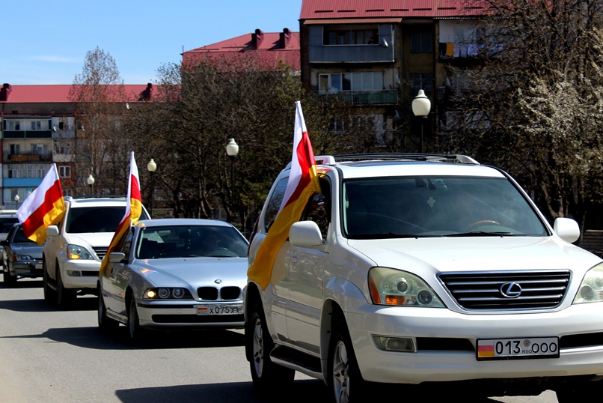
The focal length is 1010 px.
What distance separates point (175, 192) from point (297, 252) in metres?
57.5

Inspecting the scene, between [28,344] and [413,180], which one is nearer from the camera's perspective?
[413,180]

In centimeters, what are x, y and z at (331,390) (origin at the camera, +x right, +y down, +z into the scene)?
(22, 134, 719)

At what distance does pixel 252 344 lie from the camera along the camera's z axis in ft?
30.5

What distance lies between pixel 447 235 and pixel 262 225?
252 cm

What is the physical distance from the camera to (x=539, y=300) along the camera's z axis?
645cm

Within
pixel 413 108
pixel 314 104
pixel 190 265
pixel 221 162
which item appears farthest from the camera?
pixel 221 162

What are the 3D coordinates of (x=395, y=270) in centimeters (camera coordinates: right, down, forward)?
(60, 44, 648)

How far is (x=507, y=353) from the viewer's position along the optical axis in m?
6.29

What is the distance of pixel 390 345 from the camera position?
6.35m

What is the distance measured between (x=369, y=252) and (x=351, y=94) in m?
61.0

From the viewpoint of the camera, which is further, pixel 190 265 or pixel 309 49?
pixel 309 49

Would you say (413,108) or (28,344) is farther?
(413,108)

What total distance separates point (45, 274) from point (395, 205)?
47.7 ft

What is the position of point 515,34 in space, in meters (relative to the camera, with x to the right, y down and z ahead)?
(6.92, -5.38, 32.53)

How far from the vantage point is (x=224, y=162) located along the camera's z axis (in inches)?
2201

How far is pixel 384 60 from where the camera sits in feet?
221

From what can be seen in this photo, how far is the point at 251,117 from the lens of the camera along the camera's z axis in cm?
5056

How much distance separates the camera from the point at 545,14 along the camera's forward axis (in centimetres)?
3192

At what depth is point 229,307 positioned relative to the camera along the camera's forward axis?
12541 millimetres

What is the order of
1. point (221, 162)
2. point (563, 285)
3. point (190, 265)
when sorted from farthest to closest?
point (221, 162), point (190, 265), point (563, 285)

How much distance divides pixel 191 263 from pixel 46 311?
6.45 metres

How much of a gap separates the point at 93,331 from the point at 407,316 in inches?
384
